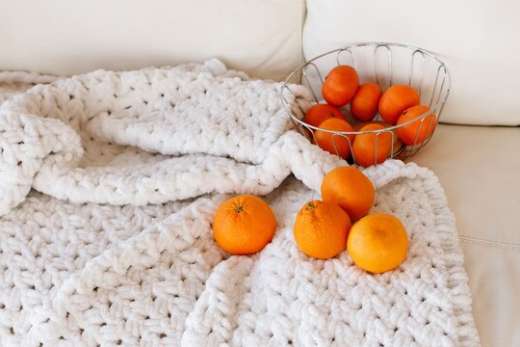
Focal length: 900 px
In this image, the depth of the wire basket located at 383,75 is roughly 4.3 feet.
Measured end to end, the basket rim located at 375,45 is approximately 0.8 feet.
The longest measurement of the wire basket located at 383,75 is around 0.8 feet.
